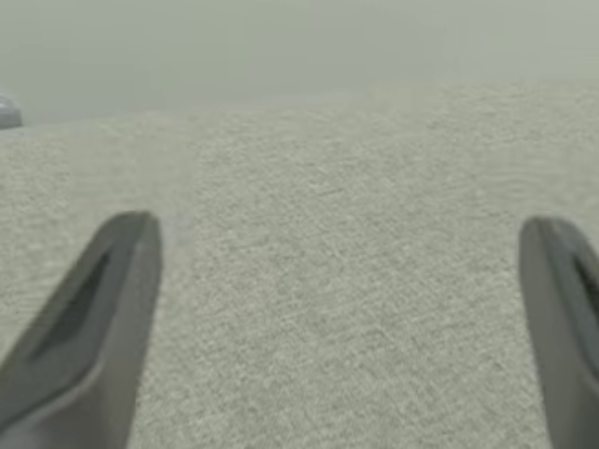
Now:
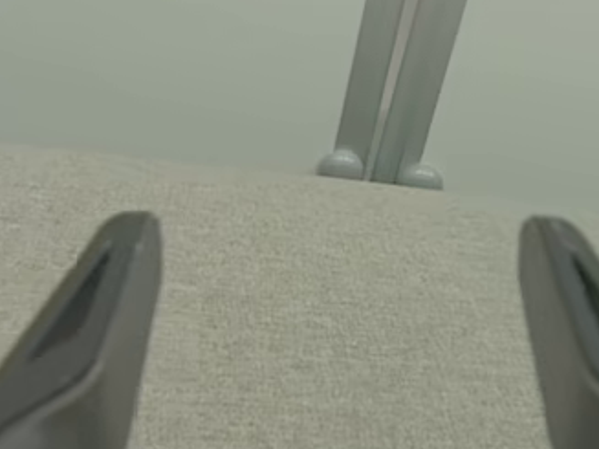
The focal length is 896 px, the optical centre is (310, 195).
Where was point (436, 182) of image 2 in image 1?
[13, 115]
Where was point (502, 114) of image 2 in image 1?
[70, 11]
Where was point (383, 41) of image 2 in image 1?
out of view
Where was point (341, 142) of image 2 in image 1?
out of view
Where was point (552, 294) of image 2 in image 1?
on the gripper
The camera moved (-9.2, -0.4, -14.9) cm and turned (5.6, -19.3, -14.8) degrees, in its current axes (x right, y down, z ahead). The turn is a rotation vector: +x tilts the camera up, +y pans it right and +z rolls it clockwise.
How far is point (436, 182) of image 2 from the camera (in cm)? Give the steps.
Same point in image 1: (13, 115)
Lens distortion: small
With the camera's turn undone = (13, 115) rotated by (-5.6, 19.3, 14.8) degrees = (340, 173)
Parallax in x = 340 − 436 = -96 px
Pixels from centre = 340 − 310 = 30 px
Depth = (focal length × move right − pixels from centre × move ahead) ÷ parallax = (896 × (-9.2) − 30 × (-14.9)) ÷ (-96) = (-8243.2 − (-447)) ÷ (-96) = -7796.2 ÷ (-96) = 81.2 cm
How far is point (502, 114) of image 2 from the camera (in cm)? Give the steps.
Same point in image 1: (70, 11)
Lens distortion: small
With the camera's turn undone = (70, 11) rotated by (-5.6, 19.3, 14.8) degrees = (417, 89)
Parallax in x = 417 − 502 = -85 px
Pixels from centre = 417 − 310 = 107 px
Depth = (focal length × move right − pixels from centre × move ahead) ÷ parallax = (896 × (-9.2) − 107 × (-14.9)) ÷ (-85) = (-8243.2 − (-1594.3)) ÷ (-85) = -6648.9 ÷ (-85) = 78.2 cm
